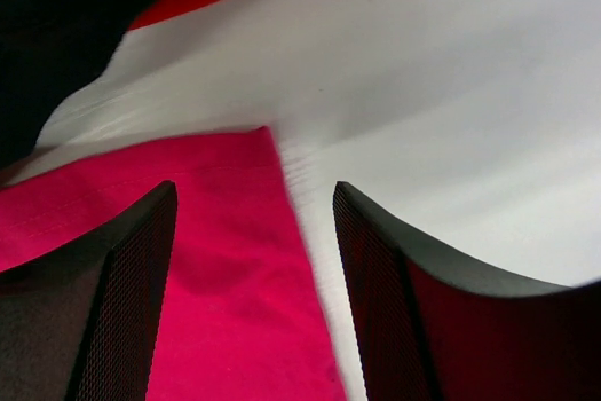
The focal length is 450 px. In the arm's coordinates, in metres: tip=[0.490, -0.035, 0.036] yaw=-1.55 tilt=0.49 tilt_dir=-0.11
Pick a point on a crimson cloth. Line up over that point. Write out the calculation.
Crimson cloth: at (243, 346)
Where the gripper would land: (250, 173)
Error right in the image ≈ -0.004 m
Error up in the image ≈ -0.087 m
Image right, in the arm's axes = (cos(yaw), sin(yaw)) = (cos(-1.55), sin(-1.55)) = (0.021, -1.000)
Image up, in the arm's axes = (-sin(yaw), cos(yaw)) = (1.000, 0.021)
Move = error right * image right + error up * image up = -0.004 * (0.021, -1.000) + (-0.087) * (1.000, 0.021) = (-0.087, 0.002) m
New position = tip + move = (0.490, -0.035) + (-0.087, 0.002) = (0.403, -0.033) m
Distance to move = sqrt((-0.087)^2 + 0.002^2) = 0.087 m
Lined up already (within 0.02 m)? 0.087 >= 0.02, so no
